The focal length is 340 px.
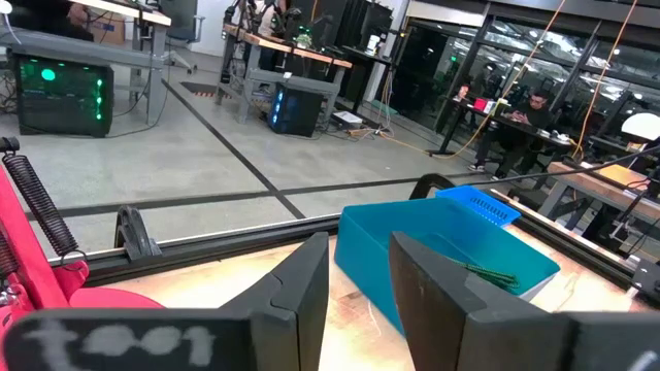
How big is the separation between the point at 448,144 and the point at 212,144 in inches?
121.86

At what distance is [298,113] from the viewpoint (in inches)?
129.85

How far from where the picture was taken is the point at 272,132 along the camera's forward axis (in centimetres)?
329.1

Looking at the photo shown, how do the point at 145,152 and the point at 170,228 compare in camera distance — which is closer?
the point at 170,228

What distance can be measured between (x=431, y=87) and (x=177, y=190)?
12.714 ft

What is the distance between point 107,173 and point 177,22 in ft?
7.794

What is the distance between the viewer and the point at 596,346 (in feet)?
0.120

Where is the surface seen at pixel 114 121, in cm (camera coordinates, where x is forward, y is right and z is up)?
(248.0, -162.6, 50.9)

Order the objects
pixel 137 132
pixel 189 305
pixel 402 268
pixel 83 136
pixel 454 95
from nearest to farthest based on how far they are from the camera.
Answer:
pixel 402 268
pixel 189 305
pixel 83 136
pixel 137 132
pixel 454 95

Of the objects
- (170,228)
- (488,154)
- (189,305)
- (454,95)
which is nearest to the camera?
(189,305)

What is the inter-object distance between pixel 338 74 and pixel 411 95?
1.780 m

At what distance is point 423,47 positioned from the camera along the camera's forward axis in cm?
471.7

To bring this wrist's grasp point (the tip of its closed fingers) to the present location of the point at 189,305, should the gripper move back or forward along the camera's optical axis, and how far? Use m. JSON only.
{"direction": "forward", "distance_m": 0.183}

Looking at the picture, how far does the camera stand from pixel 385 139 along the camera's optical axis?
14.120ft

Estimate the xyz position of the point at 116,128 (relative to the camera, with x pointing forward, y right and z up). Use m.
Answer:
(2.385, -1.556, 0.438)

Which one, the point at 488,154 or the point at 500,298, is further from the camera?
the point at 488,154

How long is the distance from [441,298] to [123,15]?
3099 millimetres

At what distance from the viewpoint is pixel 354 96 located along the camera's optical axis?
4538 mm

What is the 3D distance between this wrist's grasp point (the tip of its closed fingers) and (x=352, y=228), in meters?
0.268

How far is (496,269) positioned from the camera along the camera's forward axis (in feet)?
1.615

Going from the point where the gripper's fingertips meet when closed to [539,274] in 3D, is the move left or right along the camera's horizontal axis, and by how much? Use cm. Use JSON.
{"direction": "right", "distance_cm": 27.3}

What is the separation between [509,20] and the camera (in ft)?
13.091

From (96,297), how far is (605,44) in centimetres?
471.7

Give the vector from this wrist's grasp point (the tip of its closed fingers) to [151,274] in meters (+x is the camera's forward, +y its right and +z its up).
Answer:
(0.200, -0.179, -0.061)

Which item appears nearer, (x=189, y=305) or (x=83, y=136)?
(x=189, y=305)

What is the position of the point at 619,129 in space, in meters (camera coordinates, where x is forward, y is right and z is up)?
(2.358, 2.051, 0.427)

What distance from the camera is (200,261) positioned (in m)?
0.340
